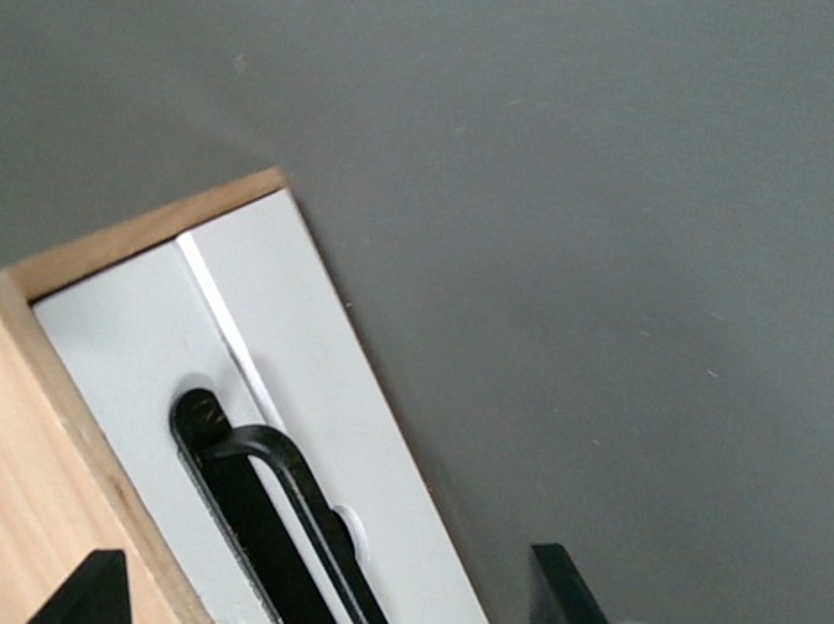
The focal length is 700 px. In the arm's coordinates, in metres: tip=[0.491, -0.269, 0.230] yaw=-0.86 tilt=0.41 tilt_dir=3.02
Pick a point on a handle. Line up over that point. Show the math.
Handle: at (309, 583)
Where the gripper would land: (488, 296)
Offset right in the image ≈ -0.044 m
Offset up in the image ≈ -0.072 m
Image right, in the arm's axes = (cos(yaw), sin(yaw)) = (cos(-0.86), sin(-0.86)) = (0.652, -0.758)
Image up, in the arm's axes = (-sin(yaw), cos(yaw)) = (0.758, 0.652)
Move = offset right × image right + offset up × image up = -0.044 × (0.652, -0.758) + (-0.072) × (0.758, 0.652) = (-0.083, -0.014) m
Target = tip + move = (0.491, -0.269) + (-0.083, -0.014) = (0.408, -0.283) m
Length of the move = √((-0.083)² + (-0.014)²) = 0.084 m
Lined up before moving (within 0.02 m)? 0.084 ≥ 0.02, so no
